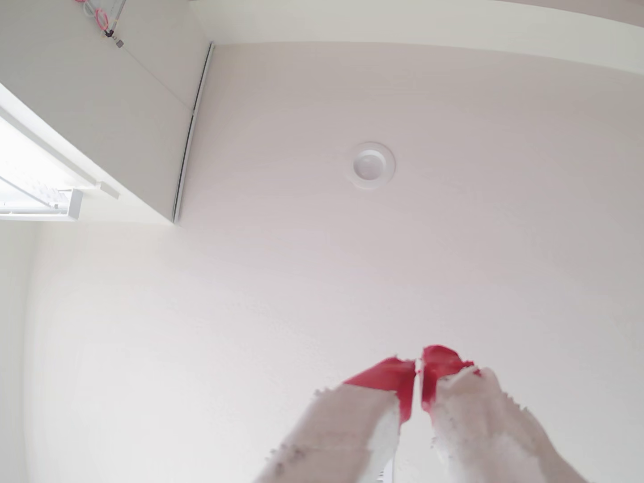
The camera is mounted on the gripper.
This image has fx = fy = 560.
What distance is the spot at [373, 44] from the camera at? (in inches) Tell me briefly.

The range from the camera to the spot at [373, 44] is 45.2 in.

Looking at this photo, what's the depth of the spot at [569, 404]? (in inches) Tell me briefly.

The estimated depth of the spot at [569, 404] from the camera is 36.1 in.

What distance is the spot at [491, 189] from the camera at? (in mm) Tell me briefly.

Seen from the camera, the spot at [491, 189] lies at a depth of 1032 mm.

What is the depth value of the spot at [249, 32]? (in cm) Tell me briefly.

The spot at [249, 32] appears at a camera distance of 116.0 cm.

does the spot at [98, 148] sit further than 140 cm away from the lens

no

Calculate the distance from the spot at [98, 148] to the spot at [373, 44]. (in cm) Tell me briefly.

The straight-line distance between the spot at [98, 148] and the spot at [373, 44] is 64.4 cm.

